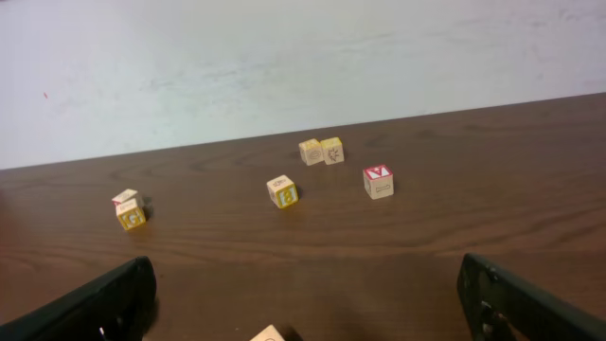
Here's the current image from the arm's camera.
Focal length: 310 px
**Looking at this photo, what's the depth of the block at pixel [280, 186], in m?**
0.409 m.

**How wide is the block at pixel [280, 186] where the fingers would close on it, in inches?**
1.4 in.

